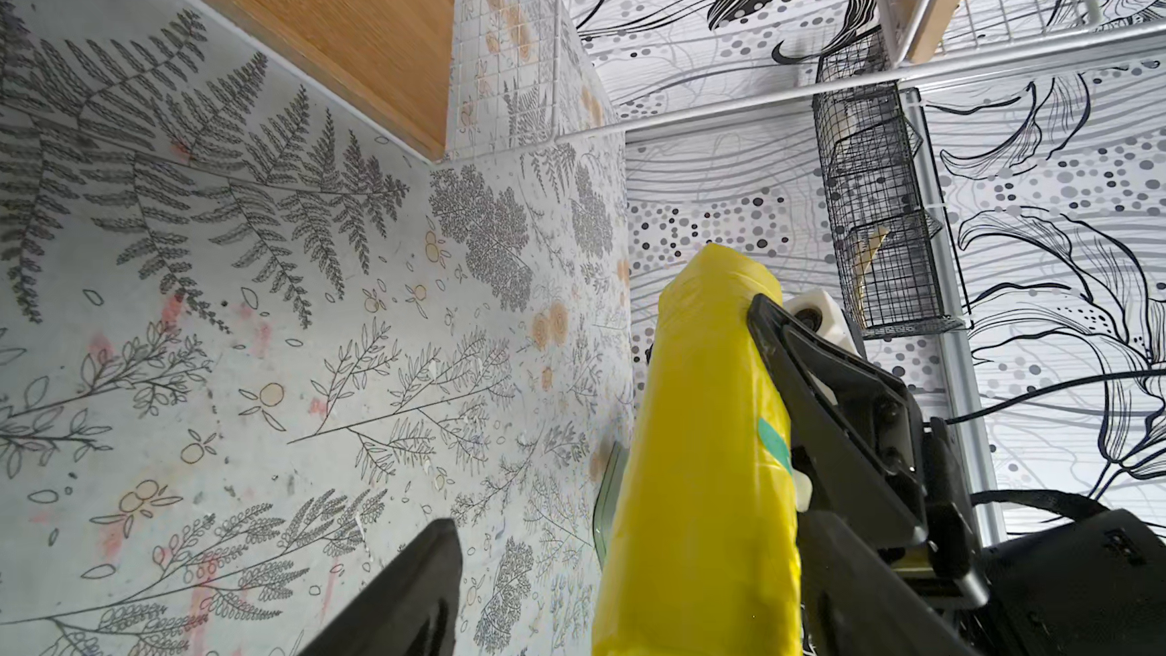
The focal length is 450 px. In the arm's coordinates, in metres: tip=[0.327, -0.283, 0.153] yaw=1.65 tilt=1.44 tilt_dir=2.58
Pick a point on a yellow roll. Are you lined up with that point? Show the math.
Yellow roll: pixel (700, 585)
Where the gripper would land if it went straight down: (125, 530)
Error right in the image ~ 0.006 m
Error up in the image ~ -0.010 m
Image right, in the arm's axes = (cos(yaw), sin(yaw)) = (cos(1.65), sin(1.65)) = (-0.079, 0.997)
Image up, in the arm's axes = (-sin(yaw), cos(yaw)) = (-0.997, -0.079)
Move = error right * image right + error up * image up = 0.006 * (-0.079, 0.997) + (-0.010) * (-0.997, -0.079) = (0.009, 0.007) m
New position = tip + move = (0.327, -0.283) + (0.009, 0.007) = (0.336, -0.276) m
Length of the move = sqrt(0.009**2 + 0.007**2) = 0.011 m
Lined up (within 0.02 m)? 0.011 < 0.02, so yes
